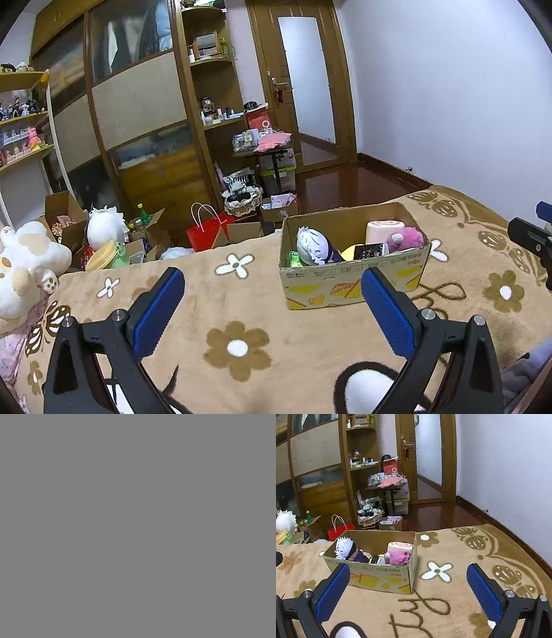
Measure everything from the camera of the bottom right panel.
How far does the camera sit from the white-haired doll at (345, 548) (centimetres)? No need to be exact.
approximately 33 centimetres
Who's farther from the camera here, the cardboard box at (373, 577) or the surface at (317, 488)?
the surface at (317, 488)
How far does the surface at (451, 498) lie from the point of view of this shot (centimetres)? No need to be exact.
approximately 224 centimetres
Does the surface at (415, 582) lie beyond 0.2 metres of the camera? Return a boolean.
true
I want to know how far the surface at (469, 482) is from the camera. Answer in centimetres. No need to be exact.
approximately 184 centimetres
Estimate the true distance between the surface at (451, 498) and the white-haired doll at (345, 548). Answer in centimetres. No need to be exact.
approximately 214 centimetres
